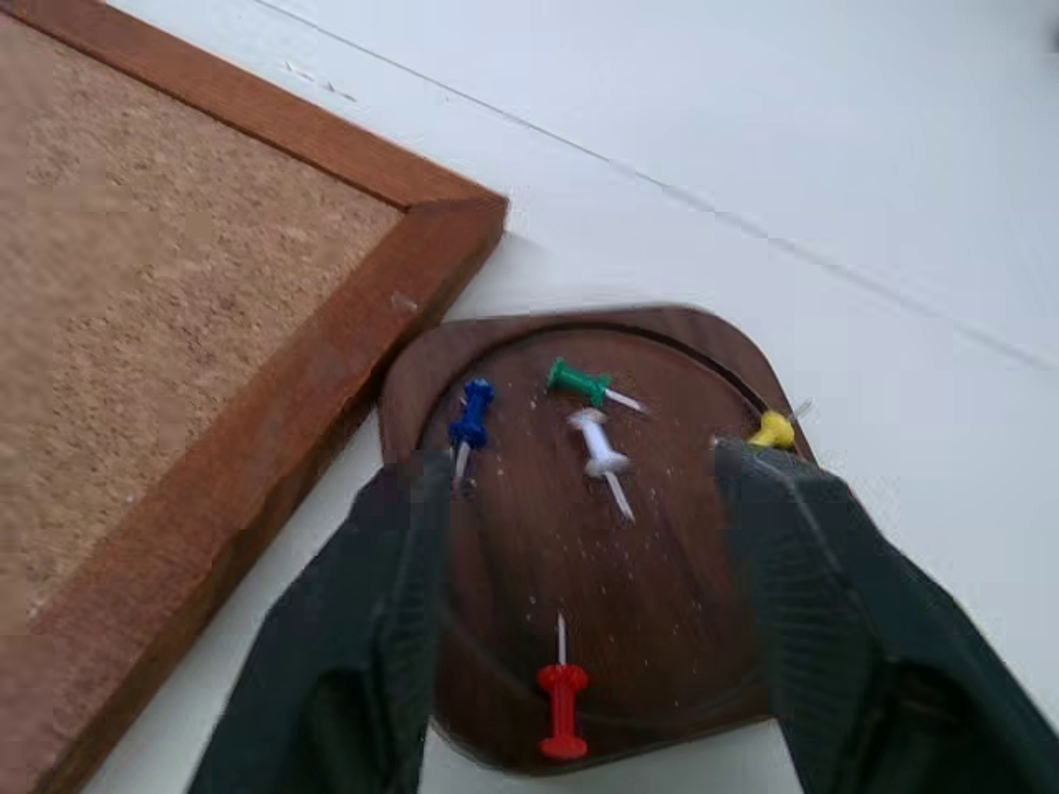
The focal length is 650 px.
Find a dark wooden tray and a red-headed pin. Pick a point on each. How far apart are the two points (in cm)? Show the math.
Dark wooden tray: pixel (541, 546), depth ≈ 11.8 cm
Red-headed pin: pixel (560, 679), depth ≈ 10.4 cm
Difference across the image ≈ 1.8 cm
Depth difference = 11.8 − 10.4 = 1.4 cm
Total distance = √(difference across the image² + depth difference²) = √(1.8² + 1.4²) = 2.3 cm
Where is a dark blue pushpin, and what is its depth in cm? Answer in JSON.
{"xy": [469, 437], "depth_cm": 12.4}
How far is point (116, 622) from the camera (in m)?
0.10
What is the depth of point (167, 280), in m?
0.13
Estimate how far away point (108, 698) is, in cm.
9.0
